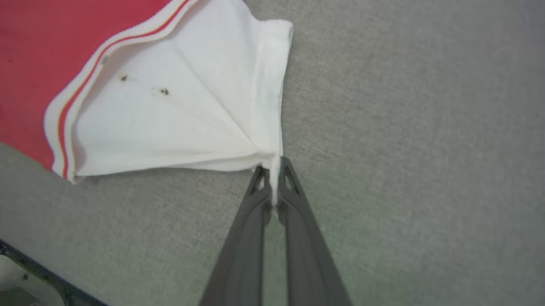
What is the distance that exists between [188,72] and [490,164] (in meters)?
0.224

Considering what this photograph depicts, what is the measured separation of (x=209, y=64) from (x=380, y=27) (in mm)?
132

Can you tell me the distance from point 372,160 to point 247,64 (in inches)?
3.97

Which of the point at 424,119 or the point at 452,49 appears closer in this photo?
the point at 424,119

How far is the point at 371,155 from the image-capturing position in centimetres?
12.9

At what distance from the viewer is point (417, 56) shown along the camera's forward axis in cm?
15.6

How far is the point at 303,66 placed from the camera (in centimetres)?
13.9

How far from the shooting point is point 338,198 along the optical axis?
0.391 feet

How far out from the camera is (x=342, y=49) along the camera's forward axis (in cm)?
14.7

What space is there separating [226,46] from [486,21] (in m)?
0.246

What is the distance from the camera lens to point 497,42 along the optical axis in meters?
0.179

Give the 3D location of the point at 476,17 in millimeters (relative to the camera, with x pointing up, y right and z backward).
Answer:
(127, 194, -182)

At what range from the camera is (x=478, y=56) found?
16.9 cm

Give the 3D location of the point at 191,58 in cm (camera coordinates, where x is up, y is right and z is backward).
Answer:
(6.1, -5.2, -13.6)

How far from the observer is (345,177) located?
0.123m

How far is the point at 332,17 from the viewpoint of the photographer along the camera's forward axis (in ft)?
0.496

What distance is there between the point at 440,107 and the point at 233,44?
15.5 centimetres

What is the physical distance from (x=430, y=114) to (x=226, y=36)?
15.3 cm

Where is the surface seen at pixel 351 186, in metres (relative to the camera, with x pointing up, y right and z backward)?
(-0.021, 0.047, -0.121)

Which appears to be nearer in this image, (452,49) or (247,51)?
(247,51)
